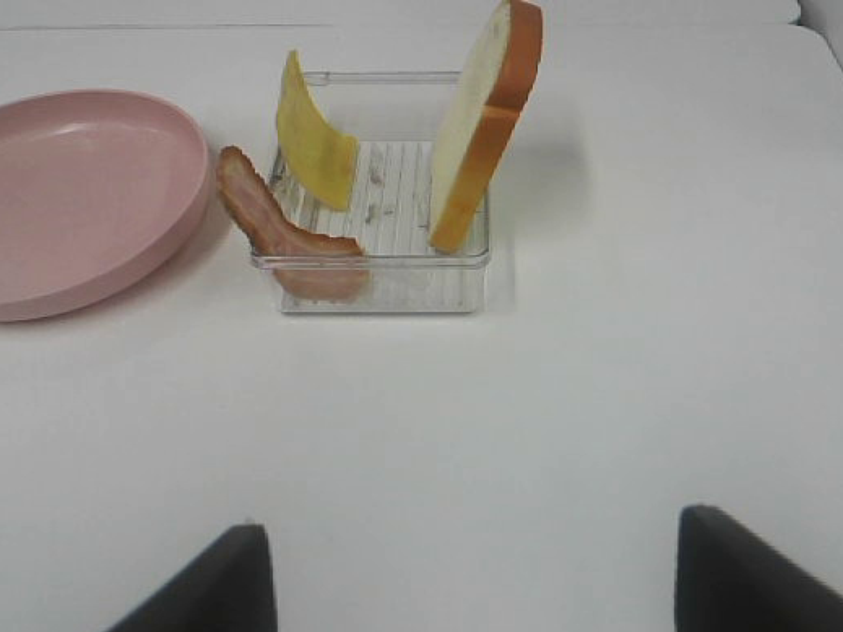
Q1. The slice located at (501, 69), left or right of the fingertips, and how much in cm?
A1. right by 2.5 cm

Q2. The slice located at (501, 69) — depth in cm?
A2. 40.1 cm

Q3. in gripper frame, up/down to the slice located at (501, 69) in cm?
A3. up by 6.3 cm

